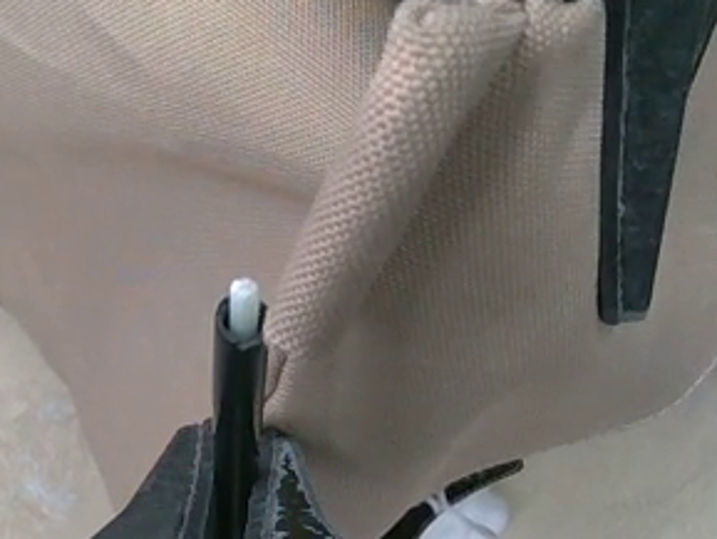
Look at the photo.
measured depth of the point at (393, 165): 10.8cm.
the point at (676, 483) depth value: 44.5cm.
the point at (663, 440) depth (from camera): 45.2cm.
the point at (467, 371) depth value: 13.7cm.
